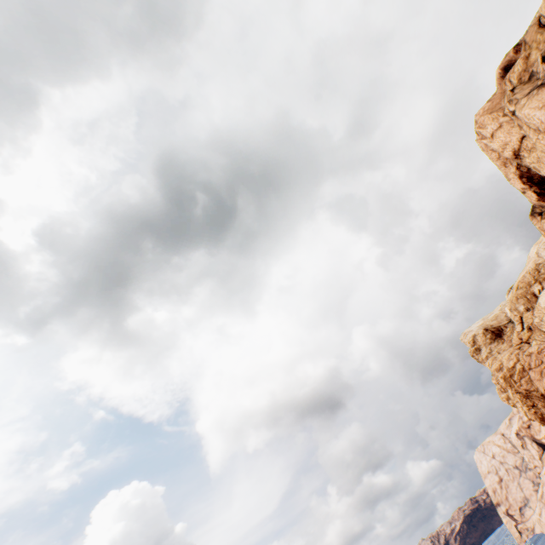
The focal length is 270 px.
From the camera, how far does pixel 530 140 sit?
13.6 meters

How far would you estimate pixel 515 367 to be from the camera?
50.4 meters

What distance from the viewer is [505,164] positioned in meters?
16.5

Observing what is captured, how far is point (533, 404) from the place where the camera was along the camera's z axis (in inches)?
1937

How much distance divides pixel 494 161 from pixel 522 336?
5479 cm

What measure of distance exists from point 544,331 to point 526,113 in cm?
5480

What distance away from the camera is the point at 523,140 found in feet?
46.6

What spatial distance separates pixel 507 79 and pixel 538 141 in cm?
693

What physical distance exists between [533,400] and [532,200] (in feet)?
174

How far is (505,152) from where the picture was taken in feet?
50.3

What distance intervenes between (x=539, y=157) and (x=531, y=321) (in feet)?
186

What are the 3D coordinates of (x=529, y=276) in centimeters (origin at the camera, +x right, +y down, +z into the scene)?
(5058, 75, 5369)

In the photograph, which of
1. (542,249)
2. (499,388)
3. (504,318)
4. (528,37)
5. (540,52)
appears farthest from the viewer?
(504,318)

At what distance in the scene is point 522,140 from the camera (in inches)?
561

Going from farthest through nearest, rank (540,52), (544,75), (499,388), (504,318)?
(504,318), (499,388), (540,52), (544,75)

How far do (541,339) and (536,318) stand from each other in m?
4.08

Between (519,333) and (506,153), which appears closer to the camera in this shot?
(506,153)

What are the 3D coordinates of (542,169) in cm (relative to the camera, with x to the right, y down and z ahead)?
(1397, -532, 1412)

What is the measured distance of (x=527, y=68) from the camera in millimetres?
14547

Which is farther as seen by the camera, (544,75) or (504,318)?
(504,318)

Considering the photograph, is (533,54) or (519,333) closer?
(533,54)

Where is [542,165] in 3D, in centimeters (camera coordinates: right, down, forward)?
(1380, -547, 1395)

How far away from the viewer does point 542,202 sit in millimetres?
15914
